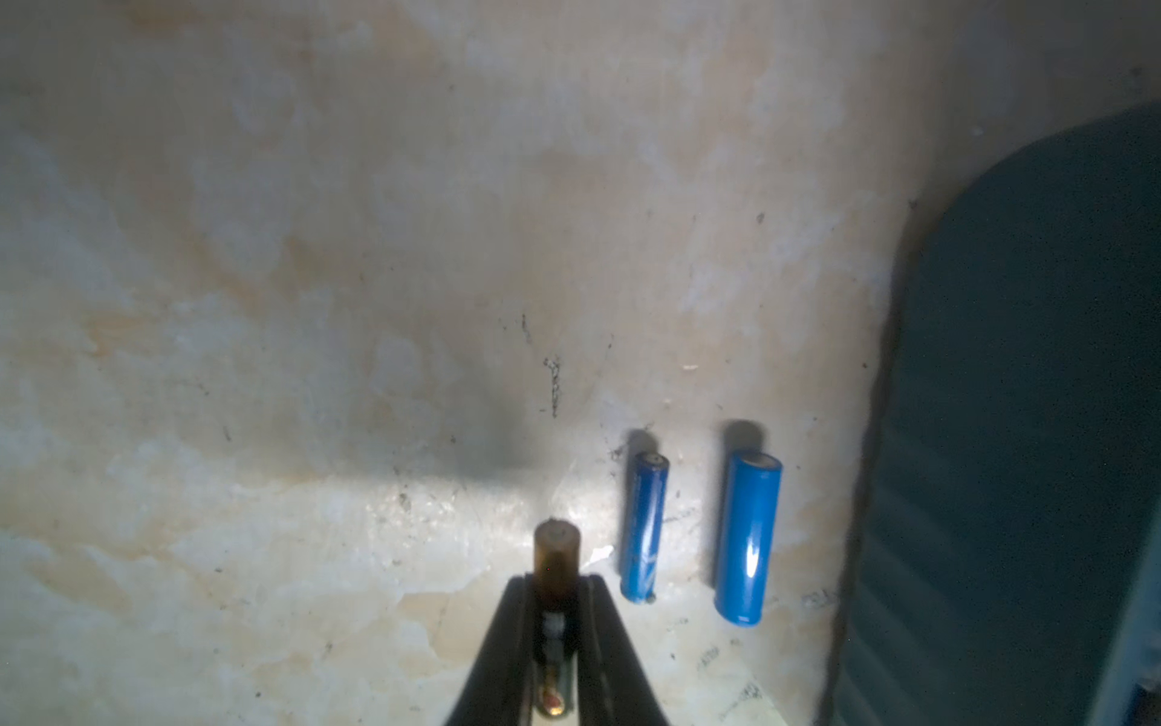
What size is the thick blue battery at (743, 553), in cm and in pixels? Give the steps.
Real span ≈ 5.0 cm
Endpoints: (734, 623), (757, 452)
Apparent span = √((757 − 734)² + (623 − 452)²) = 173 px
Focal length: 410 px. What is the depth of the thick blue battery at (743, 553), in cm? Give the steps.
Distance = focal length × real span / apparent span = 410 × 5.0 / 173 = 11.8 cm
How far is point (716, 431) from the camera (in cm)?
12.3
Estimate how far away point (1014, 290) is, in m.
0.084
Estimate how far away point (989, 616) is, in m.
0.084
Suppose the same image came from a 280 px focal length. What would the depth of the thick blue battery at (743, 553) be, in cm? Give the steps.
Distance = focal length × real span / apparent span = 280 × 5.0 / 173 = 8.1 cm
